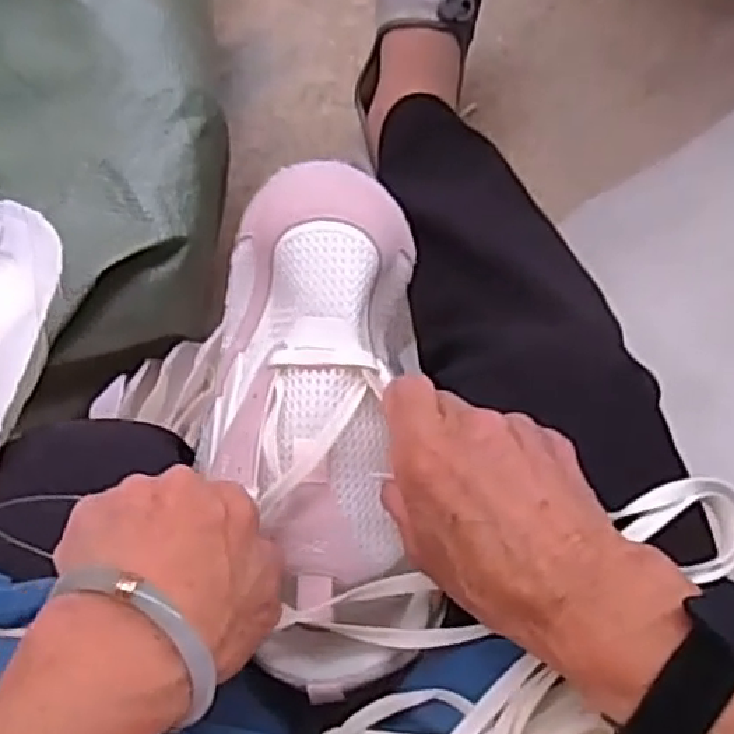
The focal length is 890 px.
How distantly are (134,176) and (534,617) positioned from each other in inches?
17.57

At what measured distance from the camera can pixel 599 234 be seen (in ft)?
2.483

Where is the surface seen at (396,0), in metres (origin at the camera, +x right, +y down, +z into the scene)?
(0.021, -0.271, 0.689)

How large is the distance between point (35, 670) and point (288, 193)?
0.770ft

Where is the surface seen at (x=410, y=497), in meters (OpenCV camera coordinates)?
(0.016, 0.049, 0.334)

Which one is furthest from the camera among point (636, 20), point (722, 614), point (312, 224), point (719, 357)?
point (636, 20)

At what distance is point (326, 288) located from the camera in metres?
0.397

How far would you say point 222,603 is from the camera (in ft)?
1.009

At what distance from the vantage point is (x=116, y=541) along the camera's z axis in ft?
1.026

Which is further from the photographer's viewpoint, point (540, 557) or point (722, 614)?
point (540, 557)

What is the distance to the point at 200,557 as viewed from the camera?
1.020 ft

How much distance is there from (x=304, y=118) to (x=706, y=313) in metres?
0.390

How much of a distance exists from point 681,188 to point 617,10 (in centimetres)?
18.0

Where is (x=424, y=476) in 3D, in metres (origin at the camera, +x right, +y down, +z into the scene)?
(0.021, 0.040, 0.327)

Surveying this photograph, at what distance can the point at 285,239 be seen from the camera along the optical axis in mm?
404

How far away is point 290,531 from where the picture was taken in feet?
1.277

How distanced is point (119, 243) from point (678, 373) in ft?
1.464

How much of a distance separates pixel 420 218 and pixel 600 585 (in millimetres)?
295

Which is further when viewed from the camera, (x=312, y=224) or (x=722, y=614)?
(x=312, y=224)

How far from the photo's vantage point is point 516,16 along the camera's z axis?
829 mm

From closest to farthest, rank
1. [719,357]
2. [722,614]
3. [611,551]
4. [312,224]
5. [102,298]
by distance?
[722,614] → [611,551] → [312,224] → [102,298] → [719,357]

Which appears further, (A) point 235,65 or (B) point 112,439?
(A) point 235,65

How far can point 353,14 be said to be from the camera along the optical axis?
841mm
